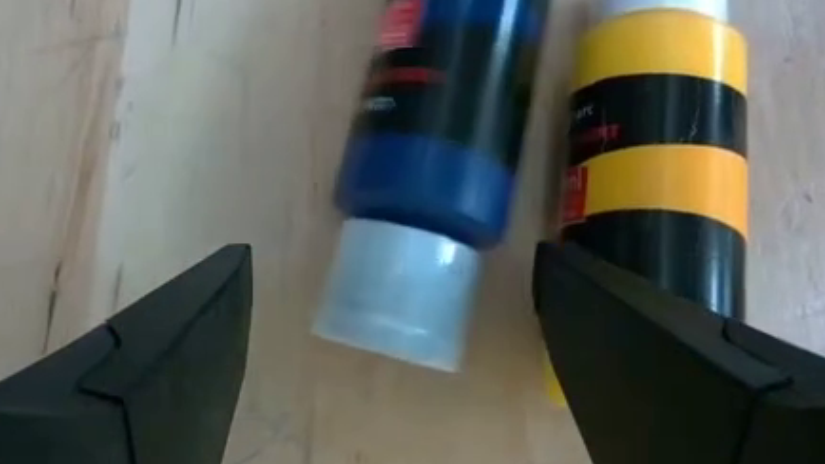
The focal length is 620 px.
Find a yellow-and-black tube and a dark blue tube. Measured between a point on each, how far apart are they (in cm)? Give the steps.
Yellow-and-black tube: at (656, 118), depth: about 11.0 cm
Dark blue tube: at (447, 99), depth: about 10.7 cm
Offset in the image plane: about 3.8 cm
Depth offset = 11.0 - 10.7 = 0.3 cm
Total distance = sqrt(offset in the image plane^2 + depth offset^2) = sqrt(3.8^2 + 0.3^2) = 3.8 cm
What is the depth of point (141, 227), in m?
0.13
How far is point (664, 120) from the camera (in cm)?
11.0
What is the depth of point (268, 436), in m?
0.12
